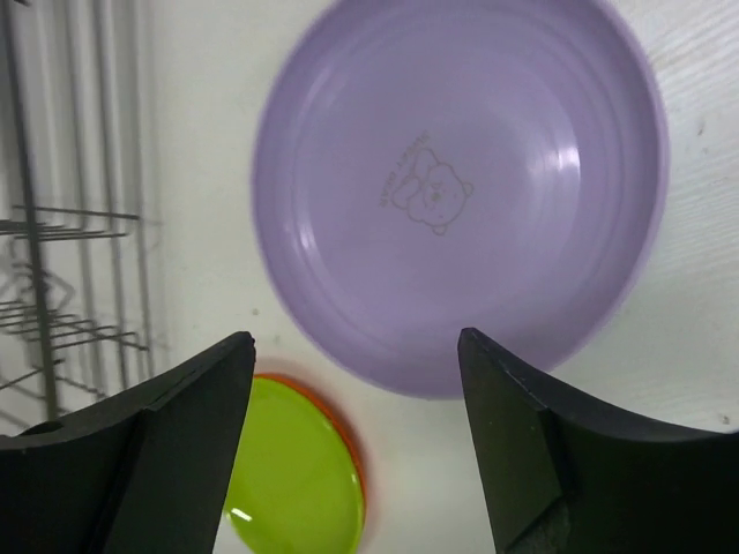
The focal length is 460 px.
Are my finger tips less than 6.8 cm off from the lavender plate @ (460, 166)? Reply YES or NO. NO
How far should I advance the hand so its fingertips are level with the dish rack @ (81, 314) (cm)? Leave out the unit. 20
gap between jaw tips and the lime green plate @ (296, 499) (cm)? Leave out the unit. 25
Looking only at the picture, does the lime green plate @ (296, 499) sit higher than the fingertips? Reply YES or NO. NO
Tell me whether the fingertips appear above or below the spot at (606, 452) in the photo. above
